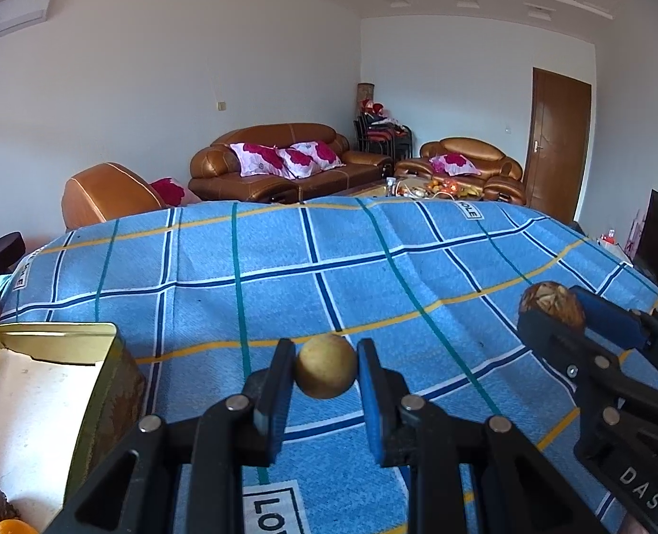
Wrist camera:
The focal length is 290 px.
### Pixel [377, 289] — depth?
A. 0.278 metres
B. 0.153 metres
A

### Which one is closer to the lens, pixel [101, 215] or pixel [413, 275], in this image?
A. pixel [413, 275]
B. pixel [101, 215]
A

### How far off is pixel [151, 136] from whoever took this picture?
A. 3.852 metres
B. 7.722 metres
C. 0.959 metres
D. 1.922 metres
D

